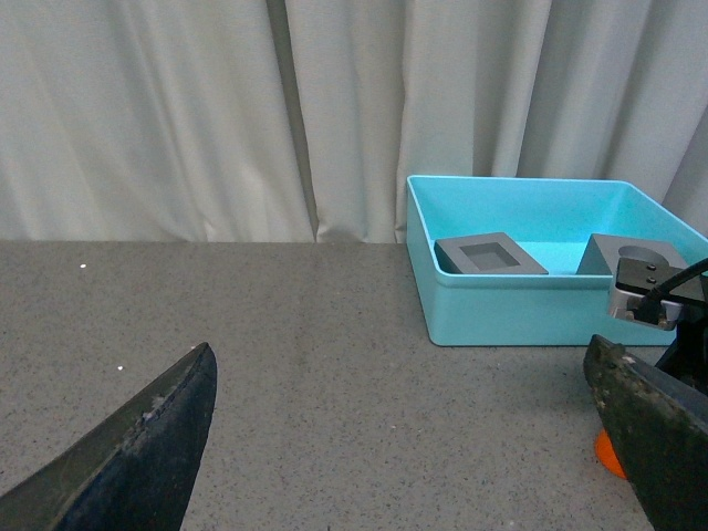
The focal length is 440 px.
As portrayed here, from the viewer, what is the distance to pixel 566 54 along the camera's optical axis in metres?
0.556

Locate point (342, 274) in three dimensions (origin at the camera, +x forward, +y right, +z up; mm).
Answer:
(593, -15, -3)

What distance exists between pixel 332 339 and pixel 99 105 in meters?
0.399

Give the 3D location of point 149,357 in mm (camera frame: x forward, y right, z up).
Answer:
(457, -212, -89)

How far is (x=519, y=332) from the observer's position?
1.543 feet

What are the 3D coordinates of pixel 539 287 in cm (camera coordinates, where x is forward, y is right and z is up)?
(42.8, 18.0, -1.4)

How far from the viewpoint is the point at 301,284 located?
0.574 metres

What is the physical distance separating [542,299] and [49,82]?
60.9cm

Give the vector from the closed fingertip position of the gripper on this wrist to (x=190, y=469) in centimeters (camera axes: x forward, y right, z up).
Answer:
(-1.6, -4.2, -2.0)

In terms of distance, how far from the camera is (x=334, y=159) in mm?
566

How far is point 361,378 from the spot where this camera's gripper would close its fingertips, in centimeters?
35.1

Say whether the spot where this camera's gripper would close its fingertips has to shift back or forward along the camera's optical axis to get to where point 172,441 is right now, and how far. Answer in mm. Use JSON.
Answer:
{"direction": "back", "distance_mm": 24}

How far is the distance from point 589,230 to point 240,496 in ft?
1.972

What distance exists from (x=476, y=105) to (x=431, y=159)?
8.7 cm

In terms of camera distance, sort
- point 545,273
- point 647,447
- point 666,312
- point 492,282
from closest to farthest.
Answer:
1. point 647,447
2. point 666,312
3. point 492,282
4. point 545,273

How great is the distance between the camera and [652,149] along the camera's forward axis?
0.613m

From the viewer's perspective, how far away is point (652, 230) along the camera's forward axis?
1.861 feet

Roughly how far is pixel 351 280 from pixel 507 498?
318mm

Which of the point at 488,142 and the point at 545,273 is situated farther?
the point at 488,142

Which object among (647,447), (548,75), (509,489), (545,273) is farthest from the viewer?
(548,75)

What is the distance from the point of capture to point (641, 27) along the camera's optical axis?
548 mm

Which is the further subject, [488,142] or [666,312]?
[488,142]

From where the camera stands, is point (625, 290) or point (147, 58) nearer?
point (625, 290)

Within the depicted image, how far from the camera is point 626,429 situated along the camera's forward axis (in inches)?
3.40

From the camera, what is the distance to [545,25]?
512mm

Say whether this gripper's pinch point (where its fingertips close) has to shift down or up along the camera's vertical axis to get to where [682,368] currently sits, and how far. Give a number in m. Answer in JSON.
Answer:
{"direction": "down", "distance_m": 0.047}

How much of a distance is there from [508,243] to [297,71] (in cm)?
31.4
